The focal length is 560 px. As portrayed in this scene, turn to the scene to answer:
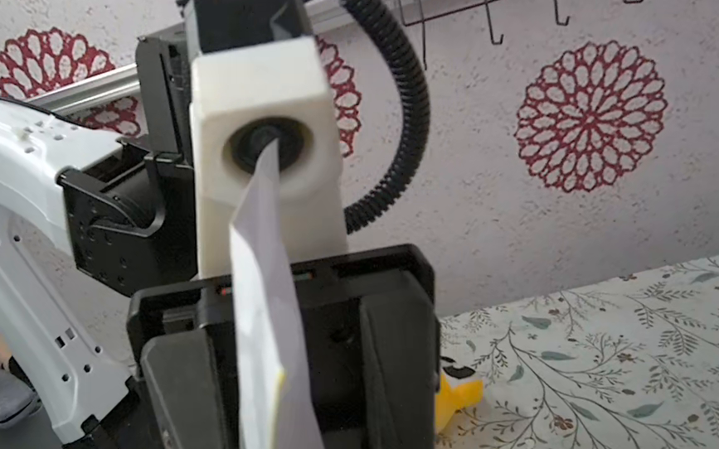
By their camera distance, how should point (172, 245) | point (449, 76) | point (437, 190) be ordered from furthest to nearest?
point (437, 190) > point (449, 76) > point (172, 245)

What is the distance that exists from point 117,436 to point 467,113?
20.64 inches

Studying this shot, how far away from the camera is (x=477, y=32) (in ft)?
2.247

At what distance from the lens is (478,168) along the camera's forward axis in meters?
0.747

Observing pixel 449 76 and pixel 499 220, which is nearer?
pixel 449 76

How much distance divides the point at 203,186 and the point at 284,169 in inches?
0.82

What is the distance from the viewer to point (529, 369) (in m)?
0.621

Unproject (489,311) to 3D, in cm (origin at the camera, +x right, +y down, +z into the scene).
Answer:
(14.9, 9.8, 72.3)

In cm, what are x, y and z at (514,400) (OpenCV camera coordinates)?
(14.4, 16.1, 58.6)

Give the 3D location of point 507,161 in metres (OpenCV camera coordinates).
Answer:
(0.175, -0.073, 0.748)

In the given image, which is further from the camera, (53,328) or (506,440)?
(506,440)

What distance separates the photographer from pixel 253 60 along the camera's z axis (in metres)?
0.131

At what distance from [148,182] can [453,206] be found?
0.539 m

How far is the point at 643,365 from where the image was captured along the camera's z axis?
0.598 meters

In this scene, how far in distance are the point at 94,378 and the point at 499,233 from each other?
0.546 meters

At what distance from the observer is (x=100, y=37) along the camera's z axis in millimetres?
624

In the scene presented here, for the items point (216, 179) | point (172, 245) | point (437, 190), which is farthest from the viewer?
point (437, 190)

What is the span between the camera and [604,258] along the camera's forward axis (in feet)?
2.665

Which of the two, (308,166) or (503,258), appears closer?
(308,166)

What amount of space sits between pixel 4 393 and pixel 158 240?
0.650m

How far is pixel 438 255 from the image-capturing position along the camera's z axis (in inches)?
30.87

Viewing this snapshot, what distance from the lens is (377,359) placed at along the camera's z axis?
0.161m

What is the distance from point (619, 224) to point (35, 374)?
0.710m
